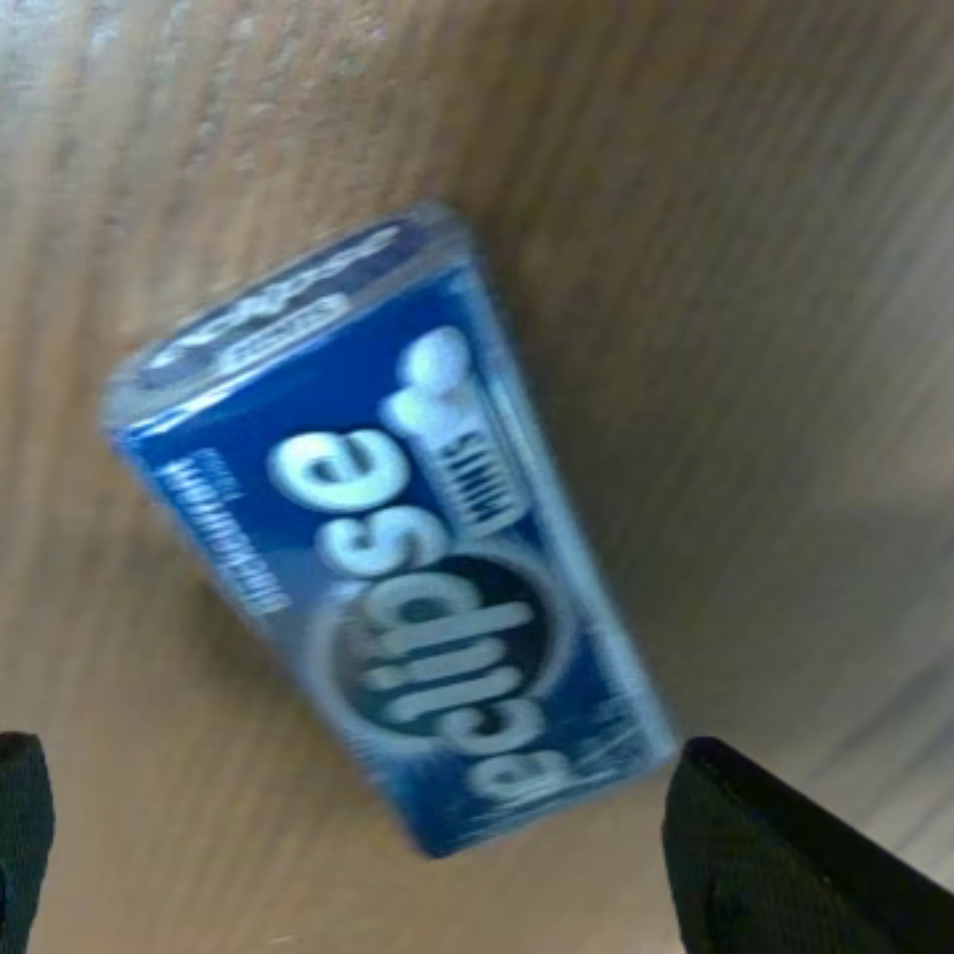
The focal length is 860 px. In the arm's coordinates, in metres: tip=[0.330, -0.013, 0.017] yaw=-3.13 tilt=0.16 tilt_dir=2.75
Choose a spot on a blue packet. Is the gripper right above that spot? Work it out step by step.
Blue packet: at (319, 422)
Spot straight below the gripper: (333, 730)
Gap right in the picture ≈ -0.002 m
Gap up in the picture ≈ 0.040 m
Picture right, in the arm's axes = (cos(yaw), sin(yaw)) = (cos(-3.13), sin(-3.13)) = (-1.000, -0.012)
Picture up, in the arm's axes = (-sin(yaw), cos(yaw)) = (0.012, -1.000)
Move = gap right × picture right + gap up × picture up = -0.002 × (-1.000, -0.012) + 0.040 × (0.012, -1.000) = (0.002, -0.040) m
Target = tip + move = (0.330, -0.013) + (0.002, -0.040) = (0.332, -0.053) m
Length of the move = √(0.002² + (-0.040)²) = 0.040 m
Lined up (within 0.02 m)? 0.040 ≥ 0.02, so no
